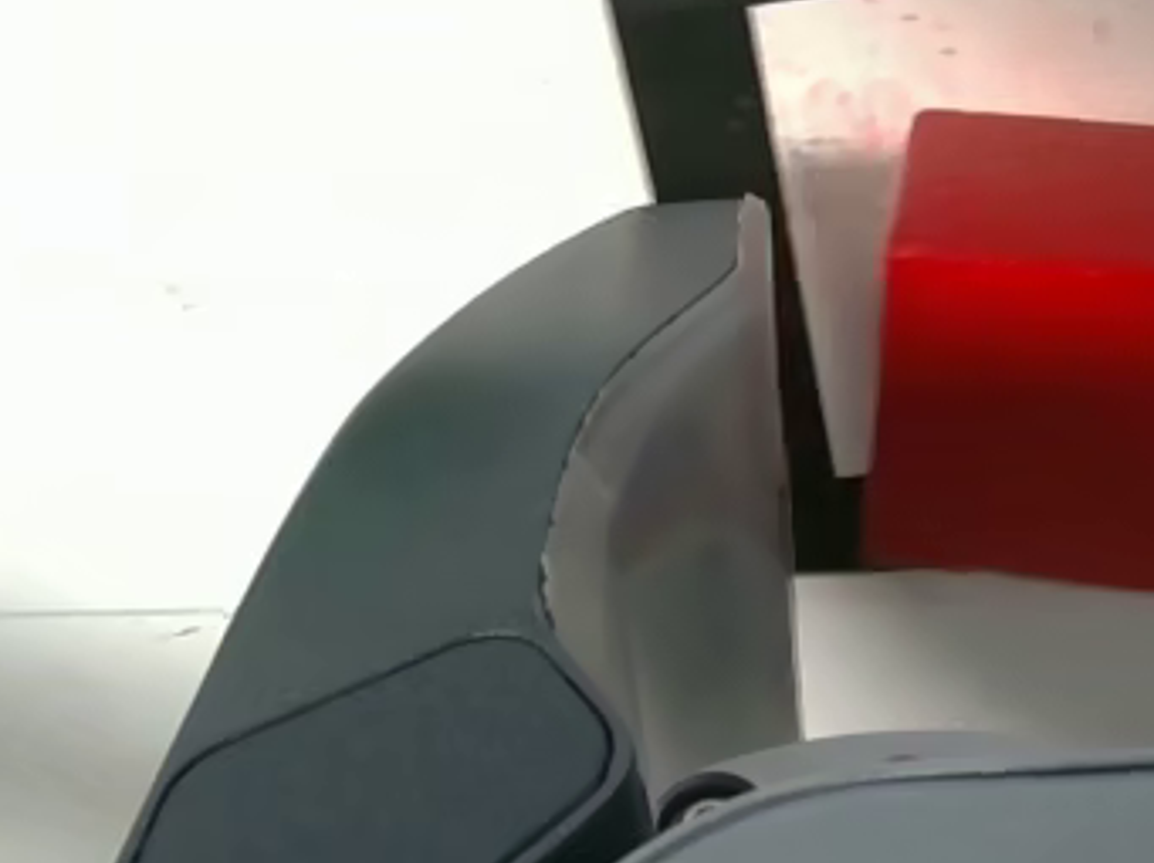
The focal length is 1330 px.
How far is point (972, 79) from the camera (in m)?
0.163
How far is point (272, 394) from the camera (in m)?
0.206
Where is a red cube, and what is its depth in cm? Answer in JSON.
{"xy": [1091, 282], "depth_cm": 13.0}
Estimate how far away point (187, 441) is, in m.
0.214
